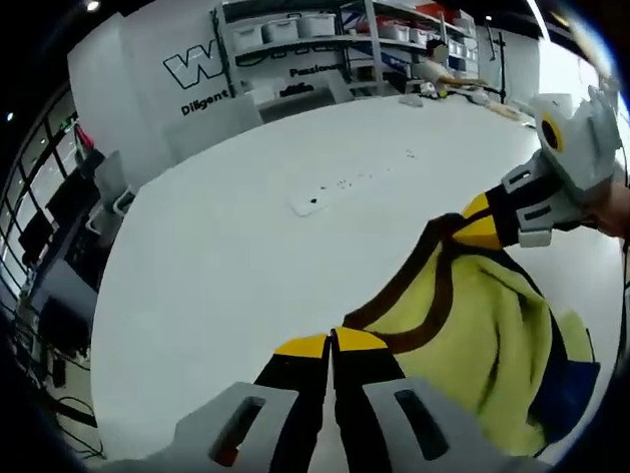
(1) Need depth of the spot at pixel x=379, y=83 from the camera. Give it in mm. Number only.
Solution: 1827
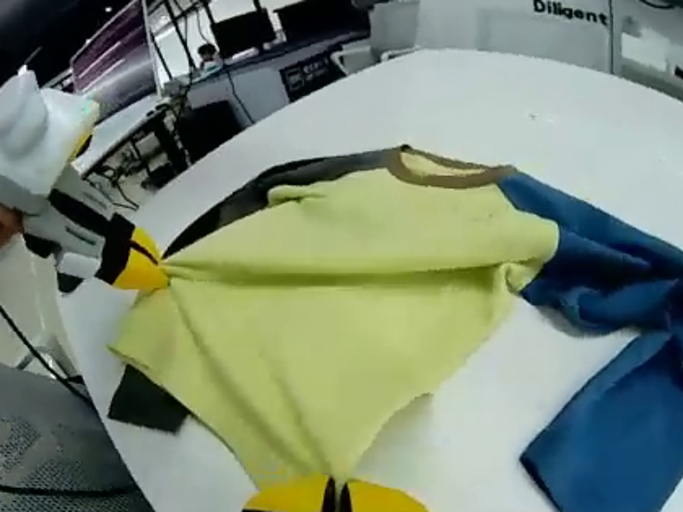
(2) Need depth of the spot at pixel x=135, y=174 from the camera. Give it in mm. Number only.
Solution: 3371
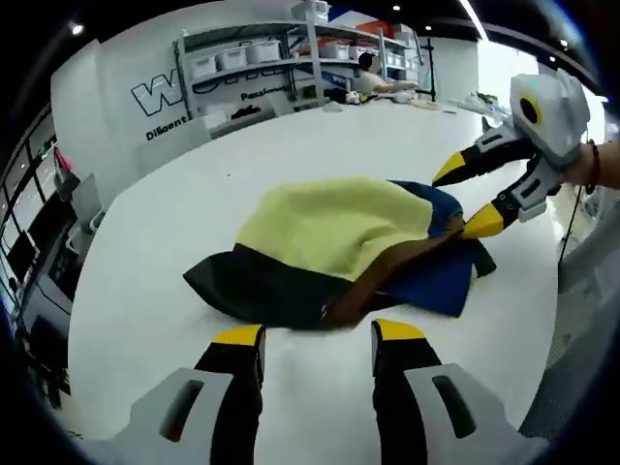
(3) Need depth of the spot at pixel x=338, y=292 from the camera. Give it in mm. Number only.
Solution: 152
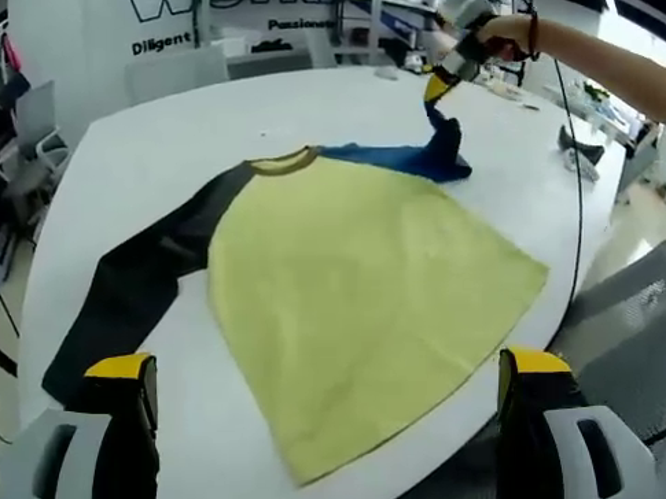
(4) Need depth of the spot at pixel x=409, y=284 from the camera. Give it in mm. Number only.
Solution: 301
